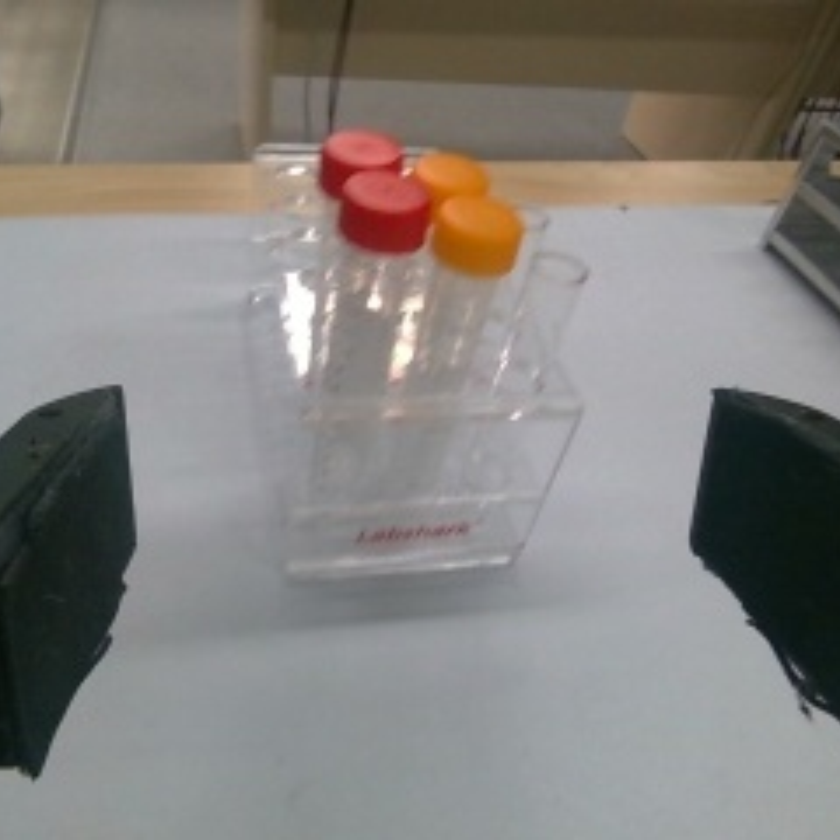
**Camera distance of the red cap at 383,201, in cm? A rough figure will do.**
18 centimeters

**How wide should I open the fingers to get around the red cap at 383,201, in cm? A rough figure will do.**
2 centimeters

